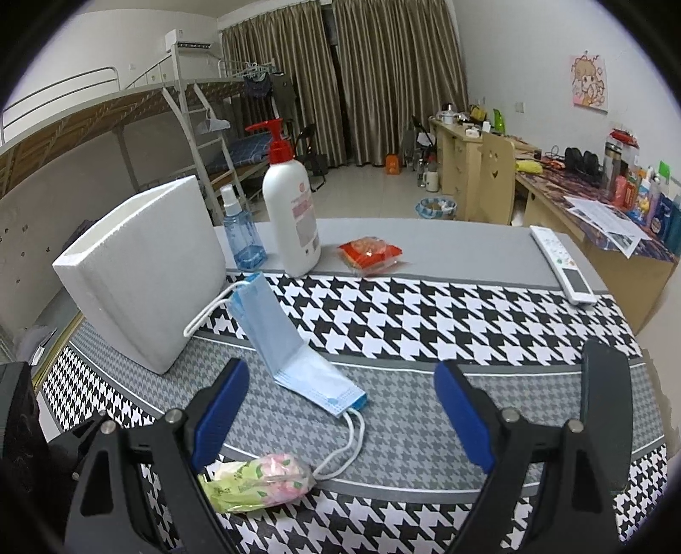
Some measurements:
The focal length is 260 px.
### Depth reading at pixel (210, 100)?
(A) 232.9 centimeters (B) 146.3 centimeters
A

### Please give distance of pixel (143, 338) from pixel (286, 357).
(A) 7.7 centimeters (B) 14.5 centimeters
B

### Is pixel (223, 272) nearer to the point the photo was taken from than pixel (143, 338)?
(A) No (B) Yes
A

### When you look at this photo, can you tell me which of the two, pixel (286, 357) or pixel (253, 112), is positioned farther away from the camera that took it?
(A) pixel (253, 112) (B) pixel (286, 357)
A

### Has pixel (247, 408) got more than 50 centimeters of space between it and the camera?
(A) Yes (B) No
B

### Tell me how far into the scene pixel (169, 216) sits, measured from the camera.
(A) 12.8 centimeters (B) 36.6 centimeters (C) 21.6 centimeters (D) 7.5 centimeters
C

